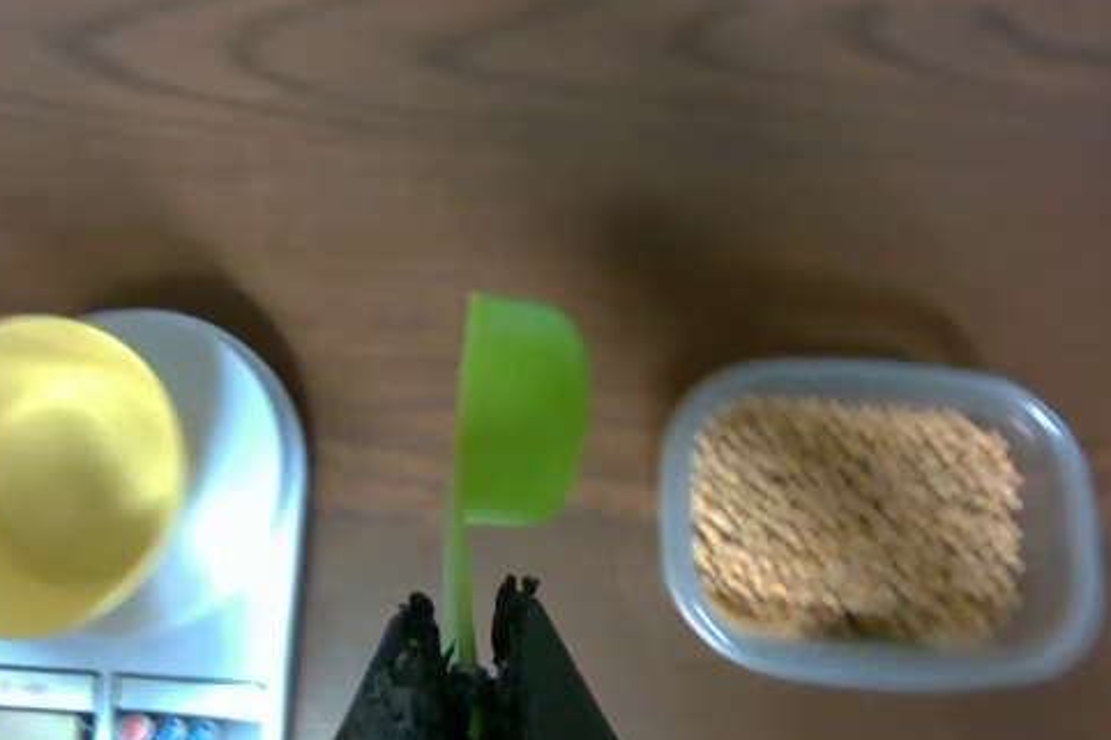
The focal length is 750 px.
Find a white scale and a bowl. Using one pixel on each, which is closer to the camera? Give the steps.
White scale: pixel (114, 720), depth ~ 31.8 cm
Bowl: pixel (1045, 639), depth ~ 27.6 cm
Comparison: 27.6 < 31.8
Answer: bowl
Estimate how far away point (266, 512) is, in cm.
31.7
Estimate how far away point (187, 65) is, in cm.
39.8
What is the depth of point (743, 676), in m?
0.341
